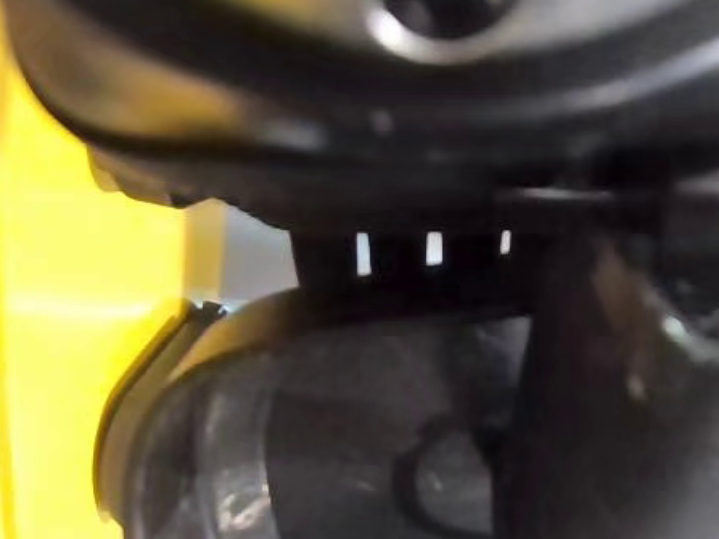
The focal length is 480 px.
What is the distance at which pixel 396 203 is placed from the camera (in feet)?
0.20

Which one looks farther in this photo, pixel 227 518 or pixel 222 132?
pixel 227 518

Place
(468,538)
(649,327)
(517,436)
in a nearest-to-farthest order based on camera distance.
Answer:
(649,327)
(517,436)
(468,538)

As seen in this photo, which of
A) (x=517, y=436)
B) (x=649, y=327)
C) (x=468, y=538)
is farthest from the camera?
(x=468, y=538)

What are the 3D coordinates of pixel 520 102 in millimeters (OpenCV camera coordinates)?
(15, -16, 46)

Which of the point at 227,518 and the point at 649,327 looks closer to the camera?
the point at 649,327

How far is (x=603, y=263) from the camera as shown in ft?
0.16

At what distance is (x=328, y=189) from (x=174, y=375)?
0.05 metres

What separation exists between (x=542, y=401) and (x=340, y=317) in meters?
0.04

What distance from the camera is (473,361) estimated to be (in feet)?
0.28

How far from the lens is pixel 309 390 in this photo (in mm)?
92

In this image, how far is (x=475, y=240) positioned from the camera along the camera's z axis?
9.0cm

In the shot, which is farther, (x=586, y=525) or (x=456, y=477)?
(x=456, y=477)

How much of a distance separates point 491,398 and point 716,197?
5.4 centimetres

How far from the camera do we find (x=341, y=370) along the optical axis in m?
0.09

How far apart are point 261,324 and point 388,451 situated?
0.04 m

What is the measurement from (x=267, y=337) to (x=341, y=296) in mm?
16

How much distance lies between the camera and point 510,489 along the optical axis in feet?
0.22

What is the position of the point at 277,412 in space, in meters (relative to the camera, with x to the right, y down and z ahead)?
(-0.016, 0.028, 0.094)

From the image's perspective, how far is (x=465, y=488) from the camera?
0.298 feet

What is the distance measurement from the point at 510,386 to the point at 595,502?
3.7cm

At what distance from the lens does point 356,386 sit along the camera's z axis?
0.09 m

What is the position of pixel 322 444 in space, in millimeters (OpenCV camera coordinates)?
(-8, 35, 94)
